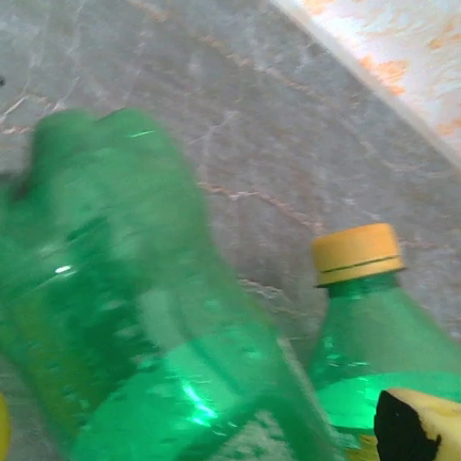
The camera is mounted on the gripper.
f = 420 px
[INFO] real length of the yellow cap (centimeters): 3.0
[INFO] the yellow cap width across (centimeters): 1.8
[INFO] nearer to lens (the green bottle / the yellow cap): green bottle
